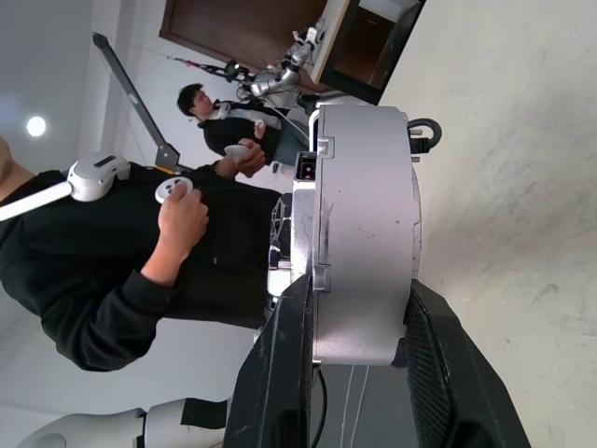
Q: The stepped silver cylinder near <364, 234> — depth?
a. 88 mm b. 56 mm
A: a
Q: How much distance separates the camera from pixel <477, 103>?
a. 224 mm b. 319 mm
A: b
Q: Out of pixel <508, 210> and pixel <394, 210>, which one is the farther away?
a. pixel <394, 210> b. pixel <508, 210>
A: b
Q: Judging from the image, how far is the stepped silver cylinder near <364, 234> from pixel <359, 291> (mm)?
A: 14 mm
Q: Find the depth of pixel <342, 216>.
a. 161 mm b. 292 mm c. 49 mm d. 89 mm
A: d
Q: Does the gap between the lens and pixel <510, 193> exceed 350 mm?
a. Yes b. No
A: b
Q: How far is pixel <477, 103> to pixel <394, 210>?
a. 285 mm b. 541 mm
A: a
